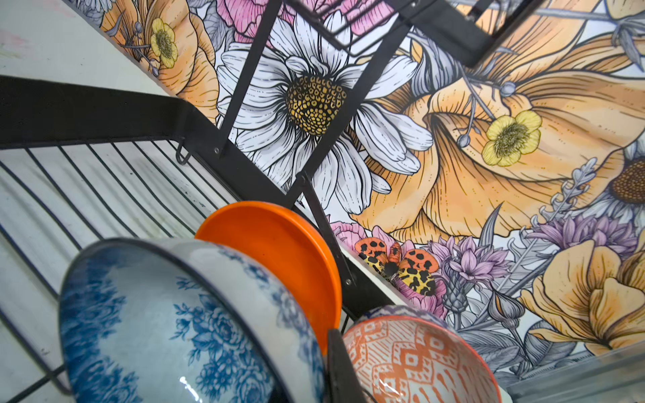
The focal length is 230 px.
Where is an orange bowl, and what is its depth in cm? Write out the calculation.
Position in the image: (265, 220)
Edge pixels: (225, 206), (341, 310)
Size in the image = √((341 - 225)² + (310 - 206)²) = 156 px
Real size ≈ 9.4 cm
Depth = focal length × real size / size in the image = 230 × 9.4 / 156 = 13.9 cm
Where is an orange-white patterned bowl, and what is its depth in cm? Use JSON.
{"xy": [415, 363], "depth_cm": 19.5}
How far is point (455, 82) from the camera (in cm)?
27.7
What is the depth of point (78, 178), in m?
0.182
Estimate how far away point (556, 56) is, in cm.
24.3
